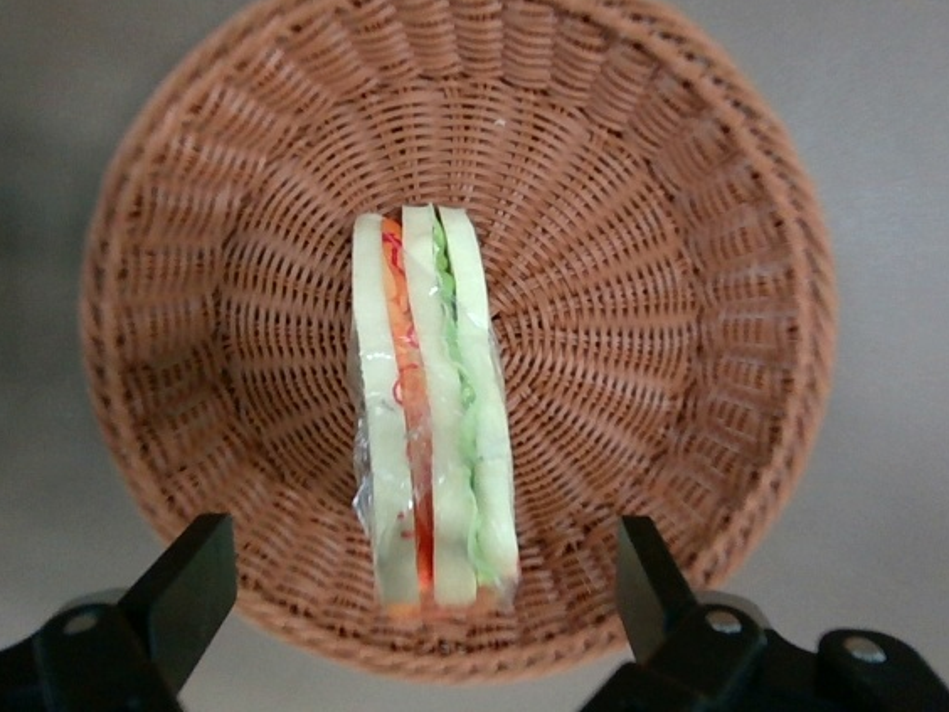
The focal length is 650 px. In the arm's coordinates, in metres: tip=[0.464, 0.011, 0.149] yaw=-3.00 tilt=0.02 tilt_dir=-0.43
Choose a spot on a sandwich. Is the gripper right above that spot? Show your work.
Sandwich: at (428, 409)
Going straight down, the gripper lands at: (443, 455)
Error right in the picture ≈ -0.005 m
Error up in the picture ≈ 0.012 m
Picture right, in the arm's axes = (cos(yaw), sin(yaw)) = (cos(-3.00), sin(-3.00)) = (-0.990, -0.141)
Picture up, in the arm's axes = (-sin(yaw), cos(yaw)) = (0.141, -0.990)
Move = error right * picture right + error up * picture up = -0.005 * (-0.990, -0.141) + 0.012 * (0.141, -0.990) = (0.007, -0.011) m
Goal = tip + move = (0.464, 0.011) + (0.007, -0.011) = (0.471, 0.000) m
Length of the move = sqrt(0.007^2 + (-0.011)^2) = 0.013 m
Lined up (within 0.02 m)? 0.013 < 0.02, so yes
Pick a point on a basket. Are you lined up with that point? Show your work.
Basket: at (660, 241)
Going straight down, the gripper lands at: (443, 455)
Error right in the picture ≈ 0.090 m
Error up in the picture ≈ 0.064 m
Picture right, in the arm's axes = (cos(yaw), sin(yaw)) = (cos(-3.00), sin(-3.00)) = (-0.990, -0.141)
Picture up, in the arm's axes = (-sin(yaw), cos(yaw)) = (0.141, -0.990)
Move = error right * picture right + error up * picture up = 0.090 * (-0.990, -0.141) + 0.064 * (0.141, -0.990) = (-0.080, -0.076) m
Goal = tip + move = (0.464, 0.011) + (-0.080, -0.076) = (0.384, -0.065) m
Length of the move = sqrt((-0.080)^2 + (-0.076)^2) = 0.110 m
Lined up (within 0.02 m)? 0.110 >= 0.02, so no
